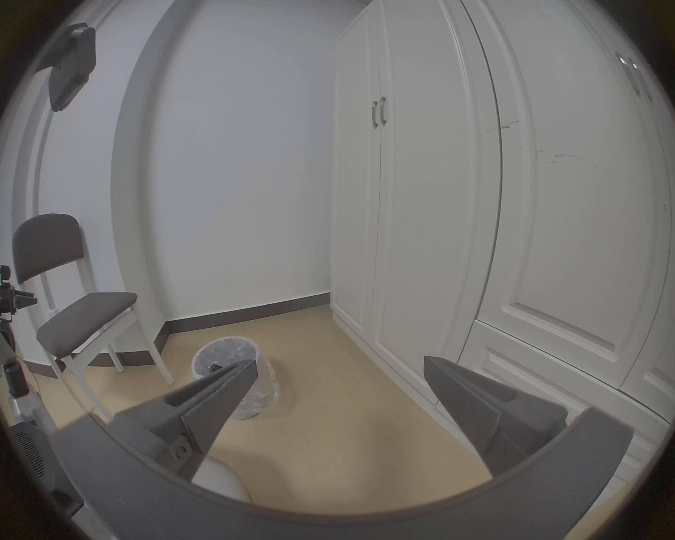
Point 350,247 and point 314,398: which is further from the camera?
point 350,247
I need to know if point 415,197 is closer than 50 inches to the camera.
yes
Looking at this photo, what's the depth of point 208,281?
roughly 36.5 inches
What's the depth to point 413,366?
roughly 22.7 inches
Measure point 415,197 to point 350,247, straight line.
roughly 16.0 inches
the depth at point 274,255?
roughly 42.7 inches
Estimate the distance from the camera to point 200,272.
roughly 35.2 inches
Report the point-to-point distance between point 413,366 and point 314,398.
roughly 15.8 inches
